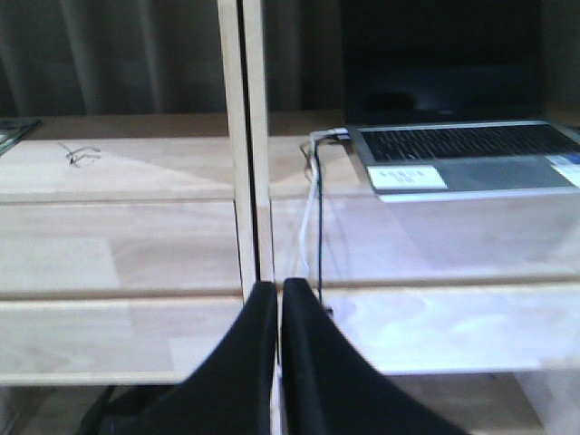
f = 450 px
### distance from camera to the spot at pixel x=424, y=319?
640 mm

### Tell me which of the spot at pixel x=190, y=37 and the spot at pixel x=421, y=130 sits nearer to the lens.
the spot at pixel x=421, y=130

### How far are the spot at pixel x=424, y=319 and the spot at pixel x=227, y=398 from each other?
628 mm

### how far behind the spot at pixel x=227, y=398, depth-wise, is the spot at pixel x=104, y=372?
616 mm

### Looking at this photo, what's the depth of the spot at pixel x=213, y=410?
64 mm

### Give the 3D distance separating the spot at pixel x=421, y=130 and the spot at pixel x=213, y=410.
637 mm

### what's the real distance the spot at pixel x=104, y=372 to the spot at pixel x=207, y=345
167 mm

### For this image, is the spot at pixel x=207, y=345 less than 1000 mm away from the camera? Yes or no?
yes

